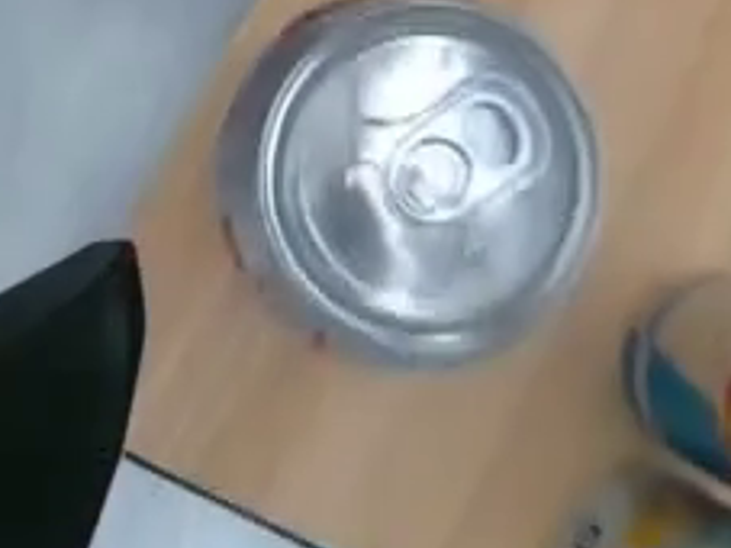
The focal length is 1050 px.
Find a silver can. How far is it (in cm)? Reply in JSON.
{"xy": [410, 175], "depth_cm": 16.4}
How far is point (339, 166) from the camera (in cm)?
16.2
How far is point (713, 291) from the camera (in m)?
0.270
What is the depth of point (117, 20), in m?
0.319
